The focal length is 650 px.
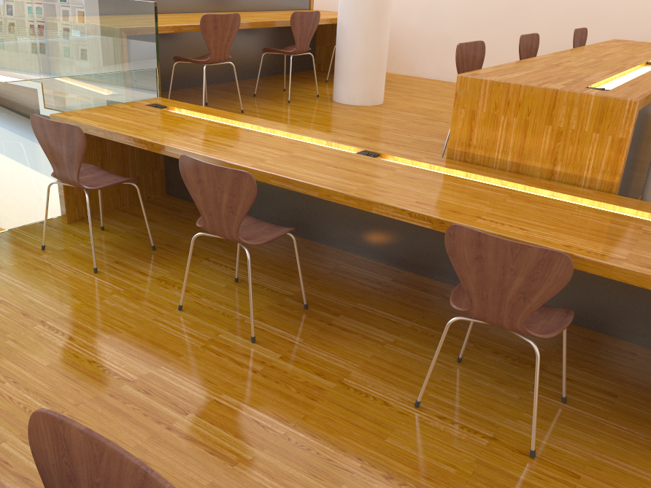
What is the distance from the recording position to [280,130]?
3333 mm

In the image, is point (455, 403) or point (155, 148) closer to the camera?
point (455, 403)

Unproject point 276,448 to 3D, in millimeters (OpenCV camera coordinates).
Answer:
(-154, 639, 2014)

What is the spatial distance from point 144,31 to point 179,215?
1.12 meters

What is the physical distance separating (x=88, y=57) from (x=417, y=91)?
3.05m

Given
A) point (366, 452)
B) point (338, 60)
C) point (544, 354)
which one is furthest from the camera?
point (338, 60)

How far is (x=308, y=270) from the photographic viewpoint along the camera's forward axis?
322 cm

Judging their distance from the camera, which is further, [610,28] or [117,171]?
[610,28]

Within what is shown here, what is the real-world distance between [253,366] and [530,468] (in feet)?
3.37

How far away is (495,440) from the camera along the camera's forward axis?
211cm

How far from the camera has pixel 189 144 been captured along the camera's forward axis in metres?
2.99

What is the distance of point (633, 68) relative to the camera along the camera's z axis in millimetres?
3520

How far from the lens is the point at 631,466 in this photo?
2.03 metres

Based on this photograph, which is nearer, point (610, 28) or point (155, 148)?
point (155, 148)

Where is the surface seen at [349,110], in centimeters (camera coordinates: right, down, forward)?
(19, -104, 508)

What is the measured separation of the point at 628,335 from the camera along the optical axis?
8.99 ft

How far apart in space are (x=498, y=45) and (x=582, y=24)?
79 cm

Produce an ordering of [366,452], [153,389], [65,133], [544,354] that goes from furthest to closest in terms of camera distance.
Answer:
[65,133], [544,354], [153,389], [366,452]

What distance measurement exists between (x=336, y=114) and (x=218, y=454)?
11.1 ft

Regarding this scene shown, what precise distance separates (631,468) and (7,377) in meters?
2.11

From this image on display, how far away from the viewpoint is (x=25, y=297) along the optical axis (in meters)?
2.81

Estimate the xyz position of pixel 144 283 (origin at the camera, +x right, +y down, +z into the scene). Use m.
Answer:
(-0.84, 0.18, 2.99)

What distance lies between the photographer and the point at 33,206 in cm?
354
